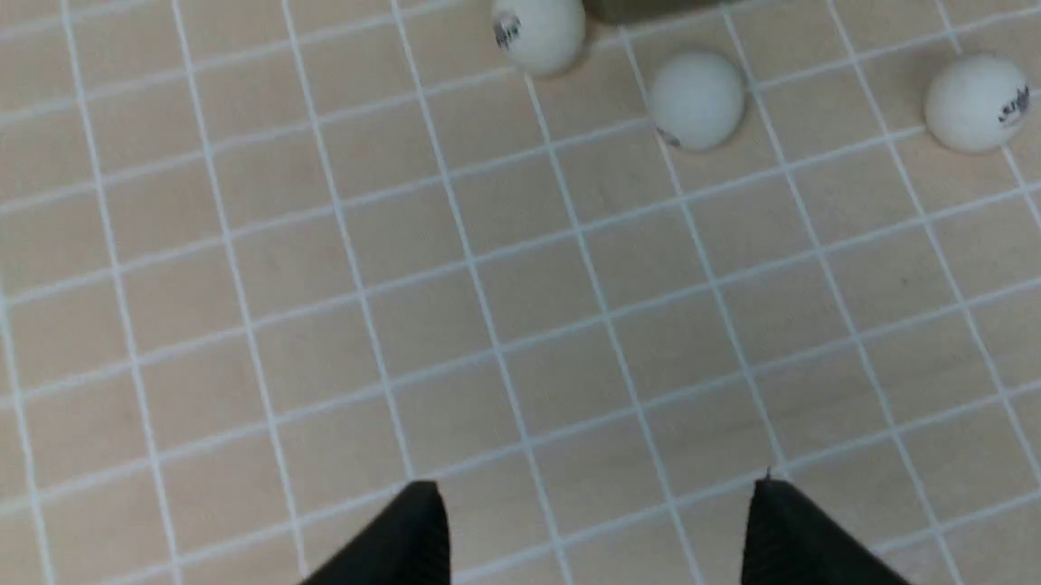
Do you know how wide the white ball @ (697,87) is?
3.9 cm.

